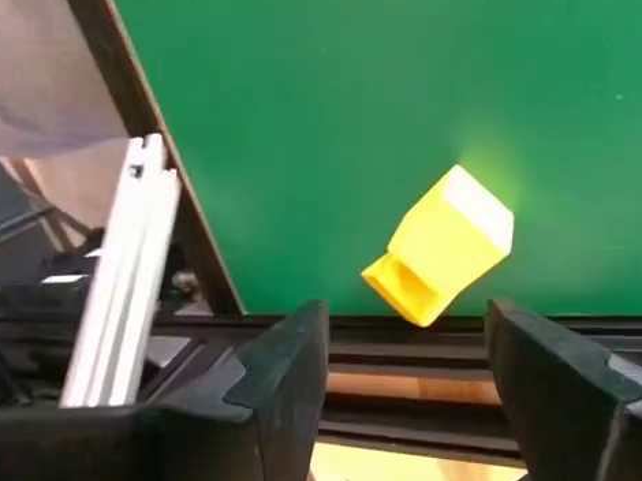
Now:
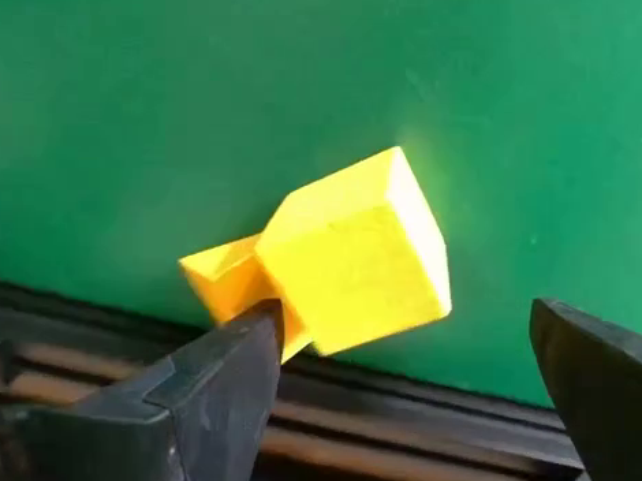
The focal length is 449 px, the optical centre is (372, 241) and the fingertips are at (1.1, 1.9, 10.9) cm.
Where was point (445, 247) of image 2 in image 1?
[513, 217]
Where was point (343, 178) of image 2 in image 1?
[431, 195]
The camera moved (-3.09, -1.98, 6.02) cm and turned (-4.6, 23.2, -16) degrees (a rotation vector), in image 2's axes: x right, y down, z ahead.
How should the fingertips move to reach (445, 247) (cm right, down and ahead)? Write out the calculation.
Match in image 1: (513, 217)
Lens distortion: small
Corrected for the turn = (513, 217) rotated by (4.6, -23.2, 16) degrees = (335, 196)
Shift in x = 335 - 445 = -110 px
Pixels from centre = 335 - 372 = -37 px
Depth = (focal length · move right - pixels from centre · move ahead) / shift = (449 · (-3.09) - (-37) · 6.02) / (-110) = (-1387.41 - (-222.74)) / (-110) = -1164.67 / (-110) = 10.6 cm
Right of the camera = (x - centre x) · depth / focal length = (445 - 372) · 10.6 / 449 = 1.7 cm
Down from the camera = (y - centre y) · depth / focal length = (247 - 241) · 10.6 / 449 = 0.1 cm
Offset = (right, down, depth) - fingertips = (1.7, 0.1, 10.6) - (1.1, 1.9, 10.9) = (0.6, -1.8, -0.3) cm
Between the fingers? maybe
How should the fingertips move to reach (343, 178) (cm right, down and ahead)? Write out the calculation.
Match in image 1: (431, 195)
Lens distortion: small
Corrected for the turn = (431, 195) rotated by (4.6, -23.2, 16) degrees = (264, 149)
Shift in x = 264 - 343 = -79 px
Pixels from centre = 264 - 372 = -108 px
Depth = (focal length · move right - pixels from centre · move ahead) / shift = (449 · (-3.09) - (-108) · 6.02) / (-79) = (-1387.41 - (-650.16)) / (-79) = -737.25 / (-79) = 9.3 cm
Right of the camera = (x - centre x) · depth / focal length = (343 - 372) · 9.3 / 449 = -0.6 cm
Down from the camera = (y - centre y) · depth / focal length = (178 - 241) · 9.3 / 449 = -1.3 cm
Offset = (right, down, depth) - fingertips = (-0.6, -1.3, 9.3) - (1.1, 1.9, 10.9) = (-1.7, -3.2, -1.6) cm
Between the fingers? no
